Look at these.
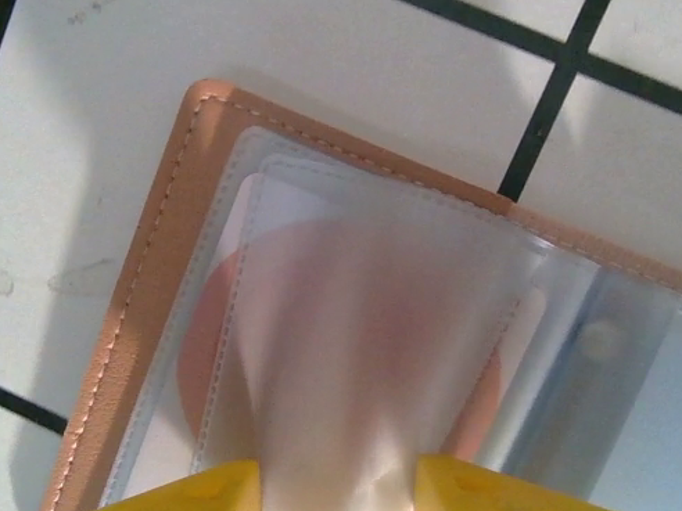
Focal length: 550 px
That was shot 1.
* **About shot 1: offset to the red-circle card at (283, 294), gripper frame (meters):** left: 0.01, up: 0.03, forward: 0.02
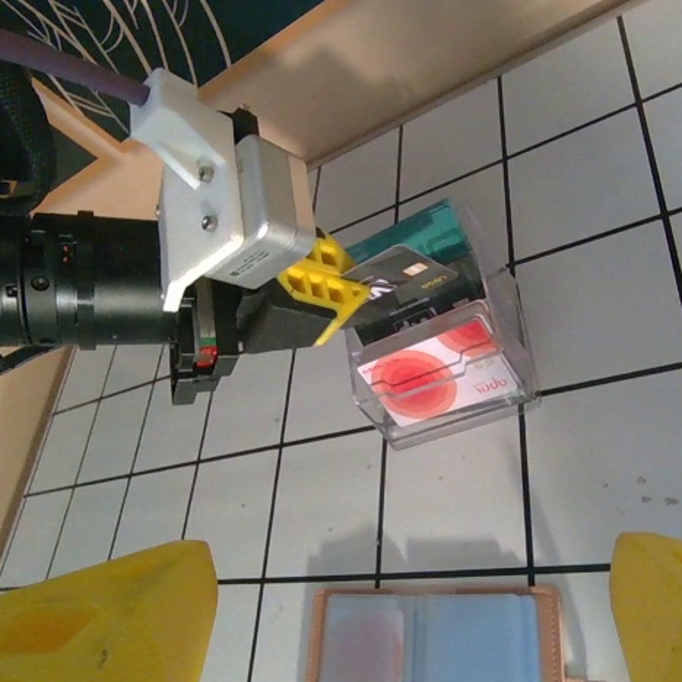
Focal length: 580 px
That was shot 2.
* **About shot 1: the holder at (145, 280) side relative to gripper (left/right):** left
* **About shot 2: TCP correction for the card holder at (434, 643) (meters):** right: 0.02, down: 0.21
